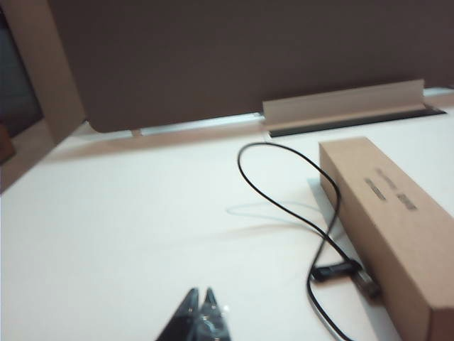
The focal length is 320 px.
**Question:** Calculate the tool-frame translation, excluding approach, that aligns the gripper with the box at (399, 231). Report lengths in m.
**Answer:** right by 0.145 m, down by 0.093 m

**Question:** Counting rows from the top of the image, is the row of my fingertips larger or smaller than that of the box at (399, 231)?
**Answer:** larger

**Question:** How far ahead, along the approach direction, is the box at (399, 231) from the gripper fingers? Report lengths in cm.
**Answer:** approximately 14.6 cm

